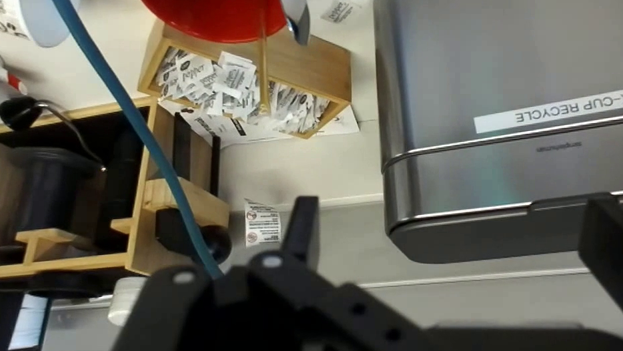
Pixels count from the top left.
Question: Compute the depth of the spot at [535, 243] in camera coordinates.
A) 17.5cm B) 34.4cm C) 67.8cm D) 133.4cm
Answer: B)

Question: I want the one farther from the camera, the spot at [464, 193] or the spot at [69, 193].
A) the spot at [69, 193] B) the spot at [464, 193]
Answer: A)

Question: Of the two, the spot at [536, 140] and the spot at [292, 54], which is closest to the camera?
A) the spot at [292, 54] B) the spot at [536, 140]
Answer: B)

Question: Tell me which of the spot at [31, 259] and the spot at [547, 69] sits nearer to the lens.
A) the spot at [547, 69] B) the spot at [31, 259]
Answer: A)

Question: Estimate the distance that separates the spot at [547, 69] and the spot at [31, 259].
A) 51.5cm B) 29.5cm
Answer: A)

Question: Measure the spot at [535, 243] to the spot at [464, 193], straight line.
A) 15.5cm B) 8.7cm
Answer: B)

